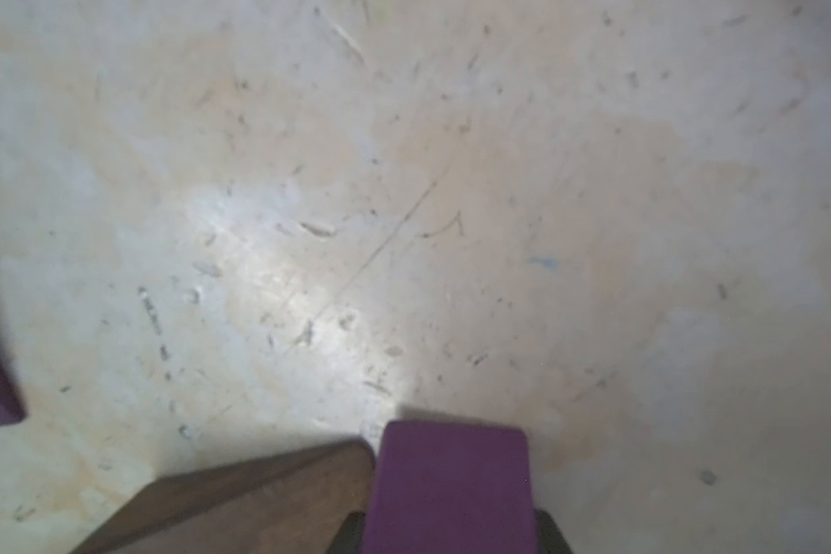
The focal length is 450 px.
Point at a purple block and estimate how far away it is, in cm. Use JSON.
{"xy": [427, 539], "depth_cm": 7.4}
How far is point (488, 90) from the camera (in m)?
0.081
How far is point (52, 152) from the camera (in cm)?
9.6
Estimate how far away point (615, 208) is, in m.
0.082
